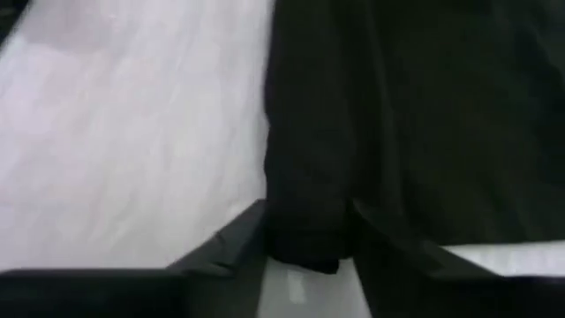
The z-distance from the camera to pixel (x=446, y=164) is 13.9 centimeters.
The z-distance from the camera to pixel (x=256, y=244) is 7.8 centimeters.
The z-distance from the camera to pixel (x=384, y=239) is 7.5 centimeters.
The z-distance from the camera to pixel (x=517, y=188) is 13.6 centimeters.
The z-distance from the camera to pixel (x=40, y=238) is 10.9 centimeters.
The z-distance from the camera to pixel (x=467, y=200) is 13.1 centimeters.
